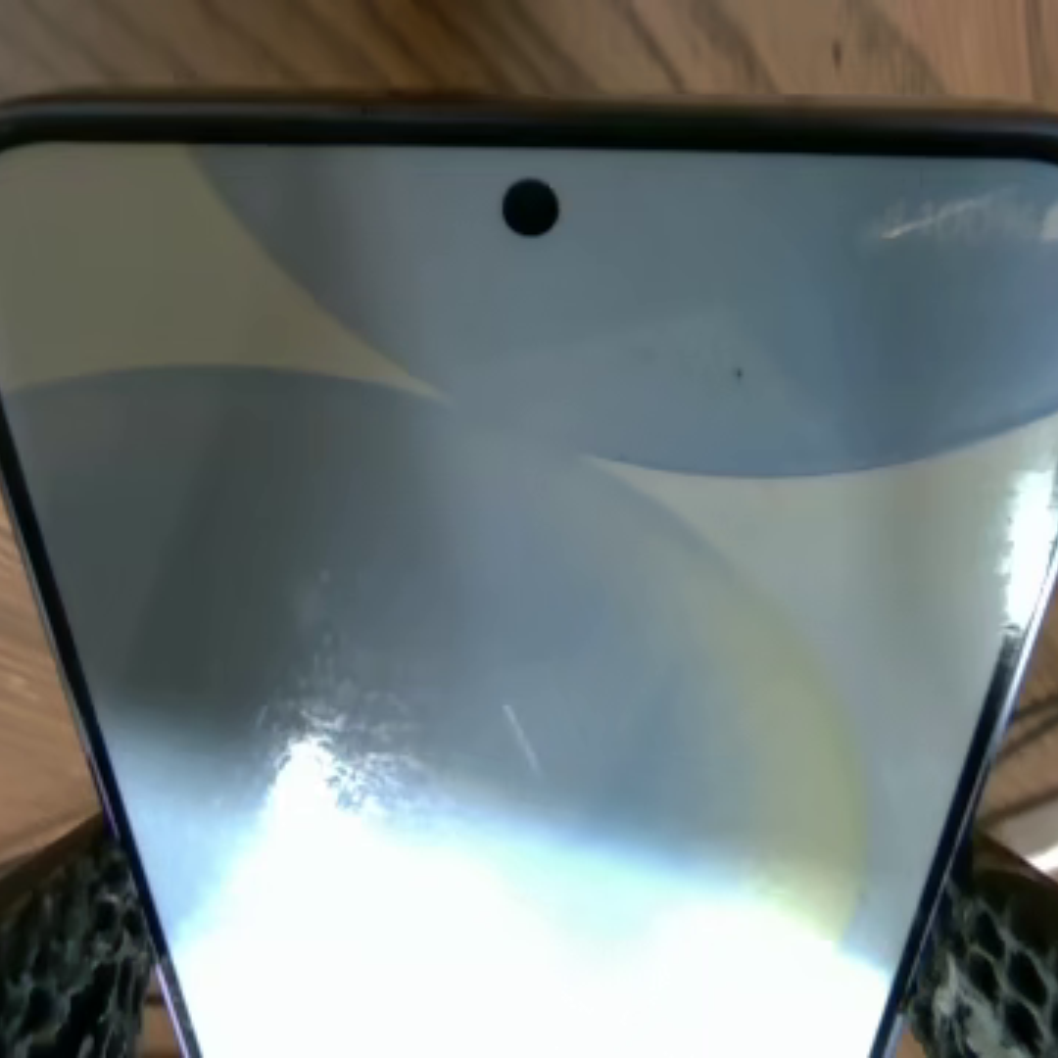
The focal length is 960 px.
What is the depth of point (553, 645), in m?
0.074
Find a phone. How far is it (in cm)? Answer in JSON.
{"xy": [545, 421], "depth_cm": 6.5}
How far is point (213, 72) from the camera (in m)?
0.112
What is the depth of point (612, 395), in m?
0.064
